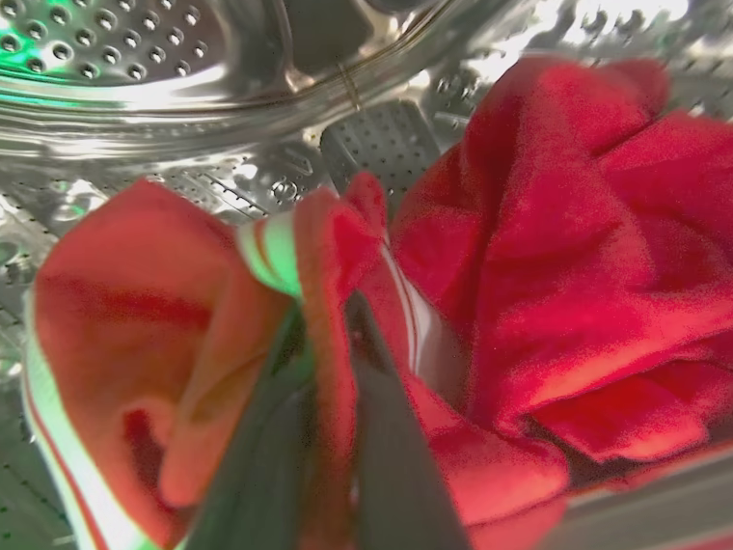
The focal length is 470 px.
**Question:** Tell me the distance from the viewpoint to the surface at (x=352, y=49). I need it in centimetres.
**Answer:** 30.9 centimetres, roughly.

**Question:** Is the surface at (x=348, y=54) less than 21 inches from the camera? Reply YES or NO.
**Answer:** YES

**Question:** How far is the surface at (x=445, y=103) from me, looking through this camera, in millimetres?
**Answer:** I'd estimate 302 millimetres.

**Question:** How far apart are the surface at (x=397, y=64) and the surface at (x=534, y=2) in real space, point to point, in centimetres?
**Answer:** ~8.8 centimetres

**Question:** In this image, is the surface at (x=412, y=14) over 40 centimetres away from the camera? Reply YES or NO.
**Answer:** NO

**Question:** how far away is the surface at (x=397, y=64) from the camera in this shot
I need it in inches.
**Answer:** It's roughly 12.5 inches from the lens.

